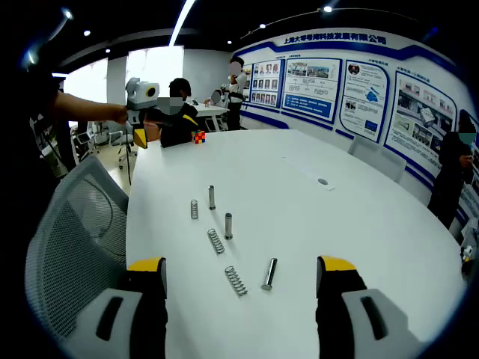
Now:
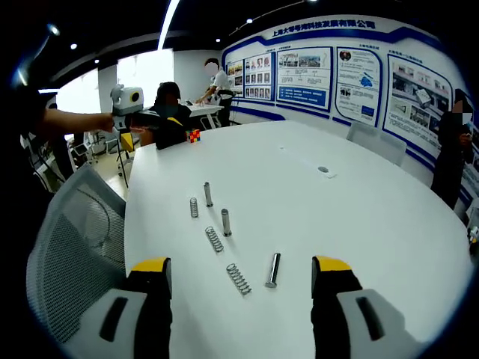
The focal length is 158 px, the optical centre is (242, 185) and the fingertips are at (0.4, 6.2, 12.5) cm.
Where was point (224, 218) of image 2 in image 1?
[227, 221]
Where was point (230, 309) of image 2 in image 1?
[227, 310]
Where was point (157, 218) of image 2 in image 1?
[159, 217]
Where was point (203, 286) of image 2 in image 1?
[202, 285]
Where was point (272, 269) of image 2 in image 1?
[269, 273]
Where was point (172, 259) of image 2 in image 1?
[167, 259]
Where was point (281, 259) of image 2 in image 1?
[278, 264]
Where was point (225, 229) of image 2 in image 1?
[227, 232]
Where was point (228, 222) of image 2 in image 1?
[230, 226]
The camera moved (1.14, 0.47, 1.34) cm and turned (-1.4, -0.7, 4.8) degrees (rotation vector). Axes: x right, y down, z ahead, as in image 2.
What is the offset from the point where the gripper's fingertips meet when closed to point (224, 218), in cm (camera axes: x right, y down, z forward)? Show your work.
In image 1: (227, 221)
Lens distortion: small
Without the rotation = (227, 221) rotated by (1.4, 0.7, -4.8) degrees = (232, 218)
Disparity in x = 232 − 224 = 8 px, too small to triangulate
Depth by eye ≈ 25.0 cm
Right of the camera = (x − centre x) × depth / focal length = (224 − 242) × 25.0 / 158 = -2.8 cm
Down from the camera = (y − centre y) × depth / focal length = (218 − 185) × 25.0 / 158 = 5.2 cm
Offset = (right, down, depth) − fingertips = (-2.8, 5.2, 25.0) − (0.4, 6.2, 12.5) = (-3.2, -1.0, 12.5) cm
If I closed now, would that point be between the fingertips? no
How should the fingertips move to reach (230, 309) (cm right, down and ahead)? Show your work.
In image 1: (227, 310)
Lens distortion: too large to triangulate
Depth by eye ≈ 16.4 cm
Right of the camera ≈ -1.5 cm
Down from the camera ≈ 16.7 cm
Offset = (right, down, depth) − fingertips = (-1.5, 16.7, 16.4) − (0.4, 6.2, 12.5) = (-1.9, 10.5, 3.9) cm
If I closed now, would that point be between the fingertips? no
